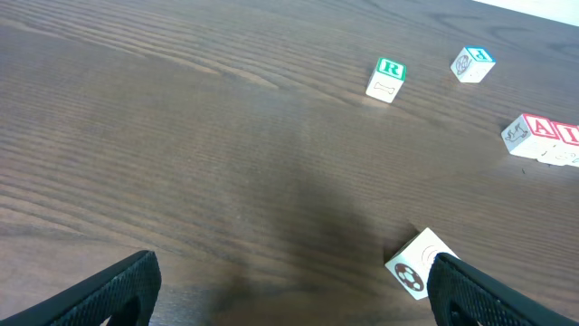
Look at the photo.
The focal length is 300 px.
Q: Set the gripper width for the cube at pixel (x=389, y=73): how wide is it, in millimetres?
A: Around 31 mm.
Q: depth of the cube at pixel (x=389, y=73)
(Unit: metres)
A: Around 0.291 m.
